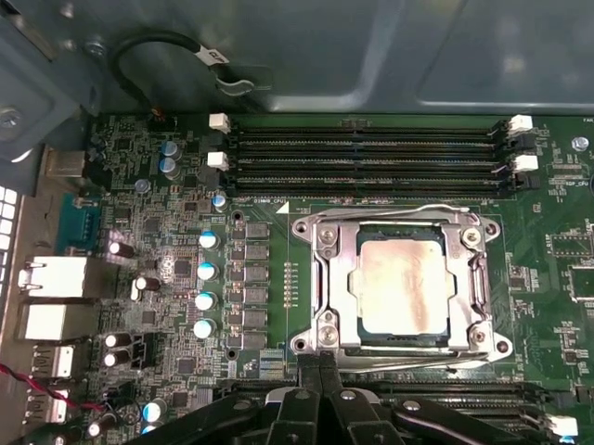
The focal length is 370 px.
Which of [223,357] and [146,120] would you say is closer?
[223,357]

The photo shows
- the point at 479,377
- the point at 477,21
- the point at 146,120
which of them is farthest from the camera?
the point at 146,120

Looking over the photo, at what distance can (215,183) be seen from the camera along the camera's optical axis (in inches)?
6.64

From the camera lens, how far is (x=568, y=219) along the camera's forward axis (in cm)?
18.4

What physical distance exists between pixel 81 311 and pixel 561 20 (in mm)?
223

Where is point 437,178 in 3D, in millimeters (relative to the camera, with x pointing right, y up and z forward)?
(72, 24, 186)

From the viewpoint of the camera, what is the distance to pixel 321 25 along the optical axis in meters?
0.14

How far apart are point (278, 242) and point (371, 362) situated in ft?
0.23

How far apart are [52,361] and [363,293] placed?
13.9 cm

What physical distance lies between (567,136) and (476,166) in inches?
2.22

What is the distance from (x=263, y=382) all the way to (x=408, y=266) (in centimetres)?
8.5

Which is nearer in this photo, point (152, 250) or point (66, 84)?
point (66, 84)

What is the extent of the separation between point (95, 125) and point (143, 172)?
0.128 feet

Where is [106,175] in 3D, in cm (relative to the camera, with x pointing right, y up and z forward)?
(-9.6, 2.6, 18.6)

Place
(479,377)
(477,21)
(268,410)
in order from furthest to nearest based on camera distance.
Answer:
(479,377) → (477,21) → (268,410)

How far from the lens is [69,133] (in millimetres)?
178

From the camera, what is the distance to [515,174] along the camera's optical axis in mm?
175

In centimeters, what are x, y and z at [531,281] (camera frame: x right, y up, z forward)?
(11.5, -2.7, 17.7)

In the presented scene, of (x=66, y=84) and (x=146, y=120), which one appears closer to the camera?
(x=66, y=84)

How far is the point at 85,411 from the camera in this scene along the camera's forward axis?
161 mm

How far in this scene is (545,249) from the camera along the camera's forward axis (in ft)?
0.59

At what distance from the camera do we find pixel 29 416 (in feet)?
0.50

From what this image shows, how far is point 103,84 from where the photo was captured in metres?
0.16
